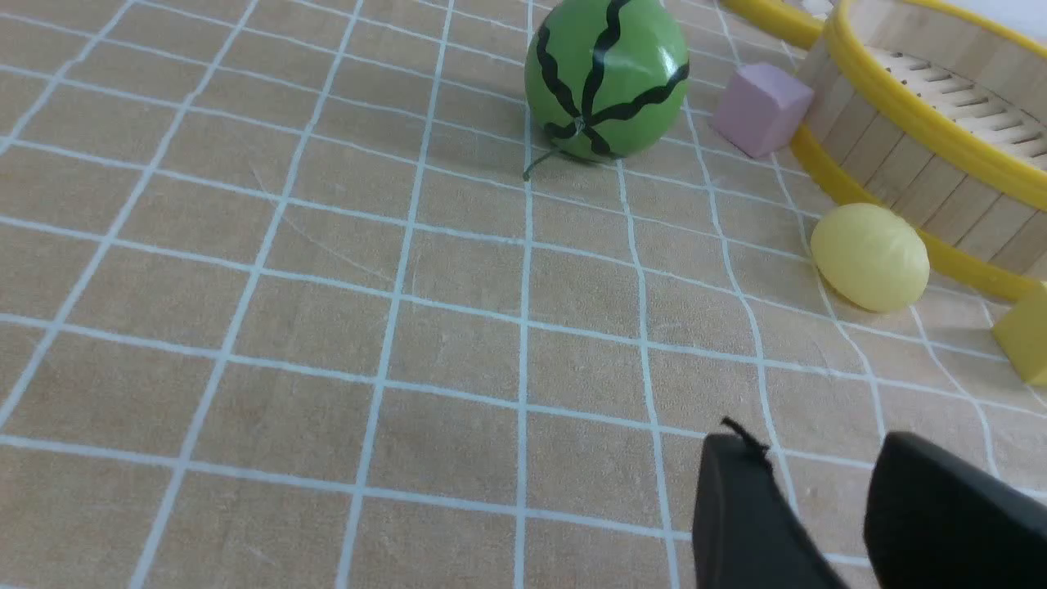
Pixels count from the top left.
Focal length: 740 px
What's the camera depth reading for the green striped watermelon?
approximately 31.1 cm
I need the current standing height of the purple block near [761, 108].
approximately 3.4 cm
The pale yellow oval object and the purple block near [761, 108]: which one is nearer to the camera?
the pale yellow oval object
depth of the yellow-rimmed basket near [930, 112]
approximately 35.7 cm
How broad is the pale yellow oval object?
approximately 5.4 cm
